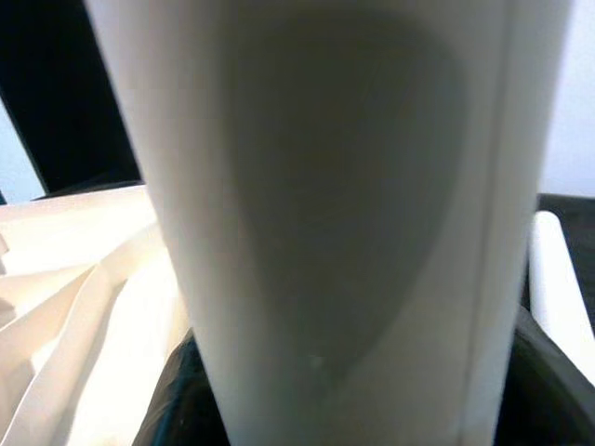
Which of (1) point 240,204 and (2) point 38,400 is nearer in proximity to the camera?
(1) point 240,204

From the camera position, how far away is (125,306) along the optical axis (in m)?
0.285

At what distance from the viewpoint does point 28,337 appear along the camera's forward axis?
249 millimetres

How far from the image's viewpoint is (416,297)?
5.2 centimetres

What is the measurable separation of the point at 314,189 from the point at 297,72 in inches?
0.53

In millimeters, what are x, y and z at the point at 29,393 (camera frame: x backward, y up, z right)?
(-209, -98, -150)

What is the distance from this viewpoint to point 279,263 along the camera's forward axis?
0.162 feet

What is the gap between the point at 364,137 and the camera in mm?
43

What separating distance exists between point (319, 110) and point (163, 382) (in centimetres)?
5.2

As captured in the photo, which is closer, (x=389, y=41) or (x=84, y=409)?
(x=389, y=41)

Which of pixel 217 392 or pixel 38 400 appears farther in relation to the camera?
pixel 38 400

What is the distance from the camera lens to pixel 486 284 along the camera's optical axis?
0.204ft

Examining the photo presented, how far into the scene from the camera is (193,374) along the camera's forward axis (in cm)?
6.4

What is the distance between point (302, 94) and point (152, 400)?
0.055 metres

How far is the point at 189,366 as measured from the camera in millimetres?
65

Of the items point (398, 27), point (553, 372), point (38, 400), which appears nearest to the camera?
point (398, 27)

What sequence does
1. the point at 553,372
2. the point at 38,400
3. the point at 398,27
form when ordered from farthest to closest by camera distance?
the point at 38,400 > the point at 553,372 > the point at 398,27

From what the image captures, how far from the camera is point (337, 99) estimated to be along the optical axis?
0.136 ft

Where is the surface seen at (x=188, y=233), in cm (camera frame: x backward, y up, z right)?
(-5.3, -0.2, -1.6)

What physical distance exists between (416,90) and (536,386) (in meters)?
0.053

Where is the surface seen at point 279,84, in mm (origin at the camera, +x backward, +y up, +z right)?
(-42, 15, -2)

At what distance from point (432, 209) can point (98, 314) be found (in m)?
0.287

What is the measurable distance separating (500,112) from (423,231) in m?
0.024
